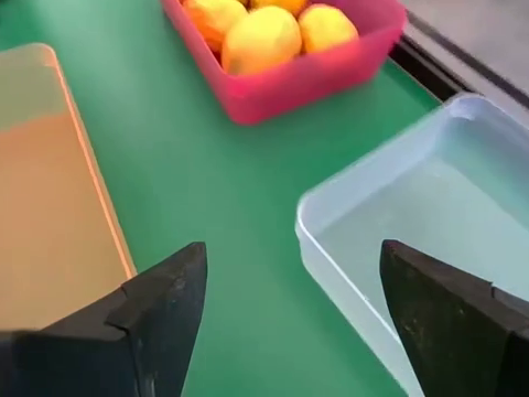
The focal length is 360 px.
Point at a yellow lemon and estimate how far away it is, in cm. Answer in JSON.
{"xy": [262, 44], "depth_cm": 31.5}
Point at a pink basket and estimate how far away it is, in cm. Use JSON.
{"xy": [260, 95], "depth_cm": 31.3}
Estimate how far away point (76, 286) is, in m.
0.267
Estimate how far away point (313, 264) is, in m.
0.259
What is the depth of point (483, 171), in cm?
30.6
